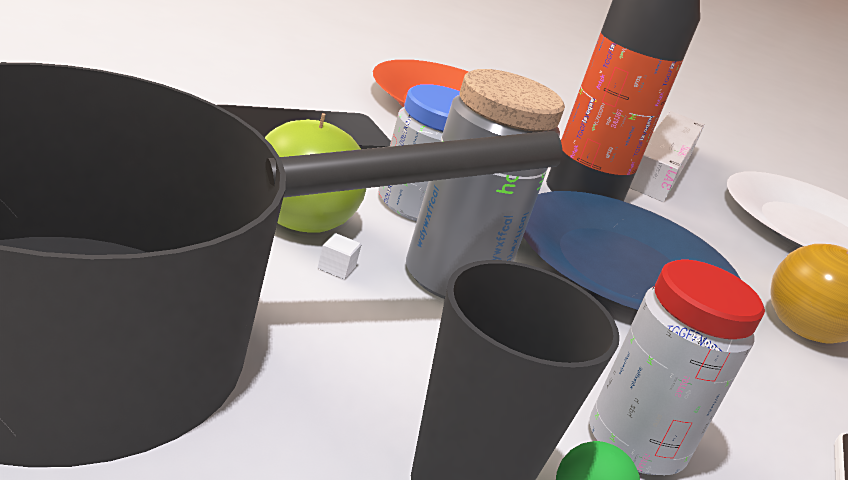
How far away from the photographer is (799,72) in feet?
5.292

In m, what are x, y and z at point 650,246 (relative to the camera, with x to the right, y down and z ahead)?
(0.198, 0.006, 0.758)

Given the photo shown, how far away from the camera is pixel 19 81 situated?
48.0 cm

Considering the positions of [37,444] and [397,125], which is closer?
[37,444]

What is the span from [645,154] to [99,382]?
2.040 feet

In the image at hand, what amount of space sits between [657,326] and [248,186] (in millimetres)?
237

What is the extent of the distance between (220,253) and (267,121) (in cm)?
40.5

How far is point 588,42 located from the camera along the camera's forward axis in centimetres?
137.8

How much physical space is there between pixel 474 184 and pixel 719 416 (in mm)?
221

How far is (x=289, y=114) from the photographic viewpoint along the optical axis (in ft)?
2.594

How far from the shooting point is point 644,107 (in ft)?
2.476

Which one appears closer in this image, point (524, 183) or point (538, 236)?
point (524, 183)

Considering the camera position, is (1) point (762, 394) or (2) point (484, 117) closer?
(2) point (484, 117)

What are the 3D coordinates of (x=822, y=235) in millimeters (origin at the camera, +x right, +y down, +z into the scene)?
(410, -5, 893)

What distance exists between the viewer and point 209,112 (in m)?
0.498

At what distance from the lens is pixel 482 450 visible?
393 millimetres

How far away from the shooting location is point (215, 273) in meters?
0.382
